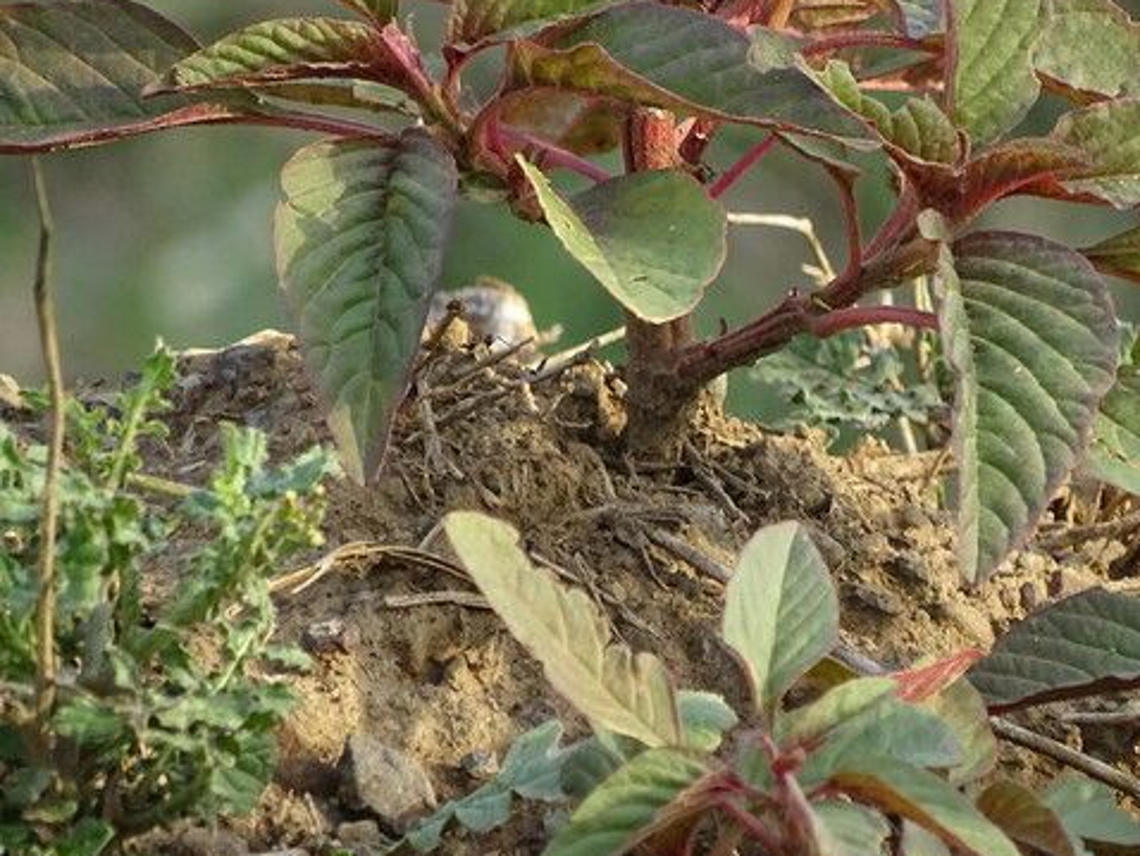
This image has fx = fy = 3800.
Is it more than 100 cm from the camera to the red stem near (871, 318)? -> No.
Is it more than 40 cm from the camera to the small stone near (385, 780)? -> Yes.
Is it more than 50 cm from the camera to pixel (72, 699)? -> Yes.
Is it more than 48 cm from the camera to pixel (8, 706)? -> Yes.
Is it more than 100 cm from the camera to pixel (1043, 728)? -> No.
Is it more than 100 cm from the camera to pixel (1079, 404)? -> No.
